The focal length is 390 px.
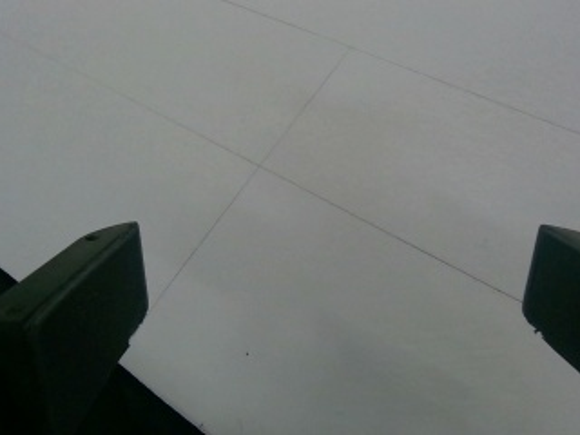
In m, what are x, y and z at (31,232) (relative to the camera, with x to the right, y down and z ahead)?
(-0.131, 0.008, 0.201)

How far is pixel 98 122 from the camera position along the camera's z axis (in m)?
0.225

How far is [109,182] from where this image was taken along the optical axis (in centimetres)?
20.8

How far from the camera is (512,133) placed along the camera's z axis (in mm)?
193

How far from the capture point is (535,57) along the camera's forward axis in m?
0.211

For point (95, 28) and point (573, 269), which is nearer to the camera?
point (573, 269)

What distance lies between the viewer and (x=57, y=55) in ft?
0.830

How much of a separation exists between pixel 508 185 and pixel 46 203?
0.231 meters

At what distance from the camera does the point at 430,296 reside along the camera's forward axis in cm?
16.5

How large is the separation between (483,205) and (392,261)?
0.166 feet

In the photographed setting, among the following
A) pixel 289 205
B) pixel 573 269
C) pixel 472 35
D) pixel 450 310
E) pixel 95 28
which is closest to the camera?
pixel 573 269

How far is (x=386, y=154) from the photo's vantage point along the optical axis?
19.5 cm

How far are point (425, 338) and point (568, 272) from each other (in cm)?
8.7

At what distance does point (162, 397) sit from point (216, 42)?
0.198 metres

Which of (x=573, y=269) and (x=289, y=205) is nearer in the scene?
(x=573, y=269)

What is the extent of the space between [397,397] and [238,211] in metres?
0.107

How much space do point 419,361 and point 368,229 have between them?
0.060 m

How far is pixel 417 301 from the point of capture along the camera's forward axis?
0.165 metres

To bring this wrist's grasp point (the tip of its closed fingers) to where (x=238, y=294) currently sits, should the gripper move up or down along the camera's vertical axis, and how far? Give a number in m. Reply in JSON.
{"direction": "down", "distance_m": 0.026}

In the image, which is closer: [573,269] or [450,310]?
[573,269]

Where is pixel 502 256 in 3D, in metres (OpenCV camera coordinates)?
(0.092, 0.017, 0.168)

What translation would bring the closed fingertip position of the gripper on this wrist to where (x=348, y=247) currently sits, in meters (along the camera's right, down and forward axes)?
(0.016, 0.005, 0.066)

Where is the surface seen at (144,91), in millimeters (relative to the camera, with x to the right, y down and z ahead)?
(-85, -74, 231)

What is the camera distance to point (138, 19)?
25.9 cm

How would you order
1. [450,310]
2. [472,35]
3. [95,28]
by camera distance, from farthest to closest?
[95,28] → [472,35] → [450,310]

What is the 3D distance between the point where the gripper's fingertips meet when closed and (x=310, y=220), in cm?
7.4

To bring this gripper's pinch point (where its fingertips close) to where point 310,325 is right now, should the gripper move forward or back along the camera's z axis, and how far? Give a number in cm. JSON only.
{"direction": "forward", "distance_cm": 5.4}
